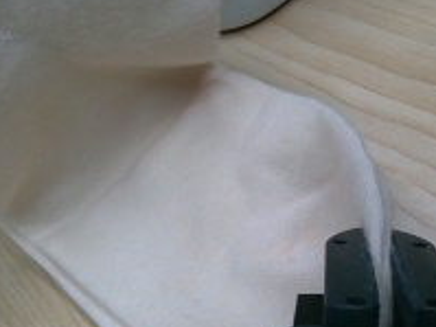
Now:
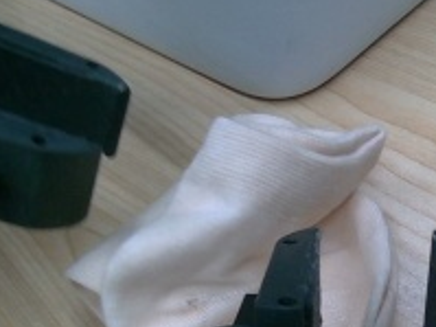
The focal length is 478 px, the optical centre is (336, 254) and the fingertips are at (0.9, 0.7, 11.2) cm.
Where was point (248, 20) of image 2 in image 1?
out of view
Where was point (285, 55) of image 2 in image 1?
out of view
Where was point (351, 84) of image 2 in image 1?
[296, 14]
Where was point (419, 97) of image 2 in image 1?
[367, 24]
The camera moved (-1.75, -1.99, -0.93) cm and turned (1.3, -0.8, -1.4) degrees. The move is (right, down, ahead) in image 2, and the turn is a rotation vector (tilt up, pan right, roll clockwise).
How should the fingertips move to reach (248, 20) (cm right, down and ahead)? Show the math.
Same point in image 1: out of view, so can't triangulate
Estimated depth ≈ 16.7 cm
Right of the camera = (x - centre x) × depth / focal length = (248 - 336) × 16.7 / 478 = -3.1 cm
Down from the camera = (y - centre y) × depth / focal length = (20 - 254) × 16.7 / 478 = -8.2 cm
From the fingertips = (right, down, depth) - fingertips = (-3.1, -8.2, 16.7) - (0.9, 0.7, 11.2) = (-4.0, -8.9, 5.5) cm
Between the fingers? no
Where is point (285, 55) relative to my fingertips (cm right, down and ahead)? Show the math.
Same point in image 1: out of view, so can't triangulate
Estimated depth ≈ 18.0 cm
Right of the camera = (x - centre x) × depth / focal length = (285 - 336) × 18.0 / 478 = -1.9 cm
Down from the camera = (y - centre y) × depth / focal length = (55 - 254) × 18.0 / 478 = -7.5 cm
From the fingertips = (right, down, depth) - fingertips = (-1.9, -7.5, 18.0) - (0.9, 0.7, 11.2) = (-2.8, -8.2, 6.8) cm
Between the fingers? no
